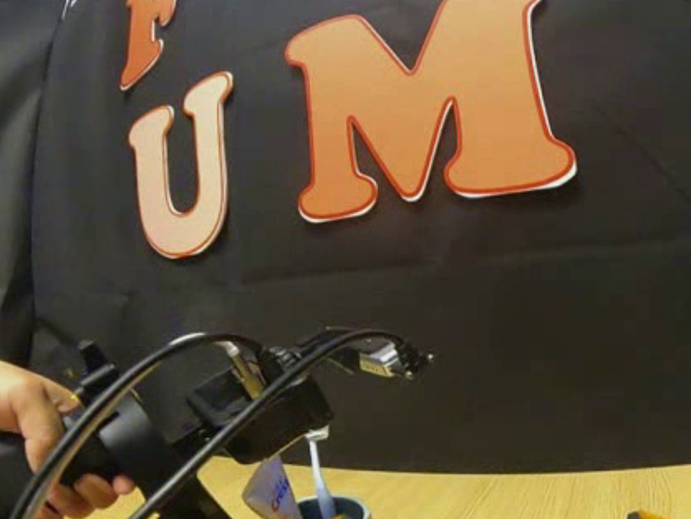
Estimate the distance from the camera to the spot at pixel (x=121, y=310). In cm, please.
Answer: 94.9 centimetres
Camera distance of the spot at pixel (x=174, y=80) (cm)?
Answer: 84.0 centimetres
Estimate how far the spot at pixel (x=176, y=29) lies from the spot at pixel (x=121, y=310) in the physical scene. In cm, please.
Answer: 57.8 centimetres
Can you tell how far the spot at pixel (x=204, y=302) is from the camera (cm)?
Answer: 82.0 centimetres
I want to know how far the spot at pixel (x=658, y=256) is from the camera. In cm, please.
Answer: 46.1 centimetres
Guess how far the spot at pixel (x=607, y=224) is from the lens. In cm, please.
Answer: 48.8 centimetres
